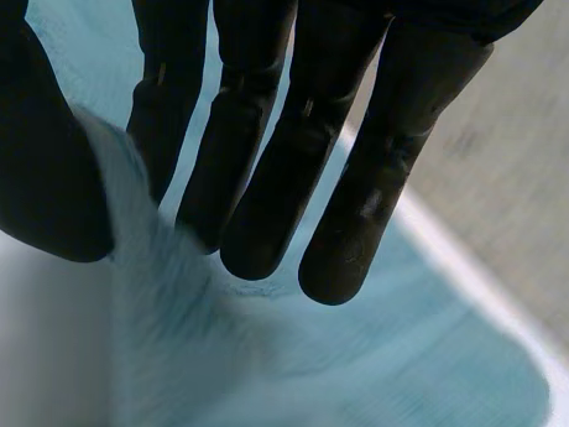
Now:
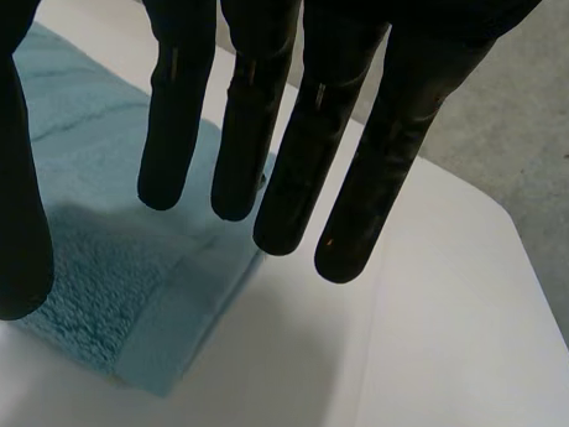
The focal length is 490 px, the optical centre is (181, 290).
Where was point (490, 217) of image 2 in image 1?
out of view
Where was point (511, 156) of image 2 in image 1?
out of view
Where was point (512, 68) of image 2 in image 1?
out of view
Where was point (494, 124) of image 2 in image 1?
out of view
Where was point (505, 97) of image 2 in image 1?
out of view
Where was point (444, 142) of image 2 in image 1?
out of view
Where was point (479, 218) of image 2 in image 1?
out of view
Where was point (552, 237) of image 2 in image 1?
out of view
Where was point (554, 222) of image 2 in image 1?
out of view
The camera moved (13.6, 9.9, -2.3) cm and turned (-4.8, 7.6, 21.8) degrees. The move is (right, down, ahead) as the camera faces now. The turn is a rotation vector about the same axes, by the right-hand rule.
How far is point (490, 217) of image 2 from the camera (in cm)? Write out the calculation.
Match in image 1: out of view, so can't triangulate
Depth ~ 45.5 cm
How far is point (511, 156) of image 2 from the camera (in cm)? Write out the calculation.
Match in image 1: out of view, so can't triangulate
Depth ~ 50.5 cm
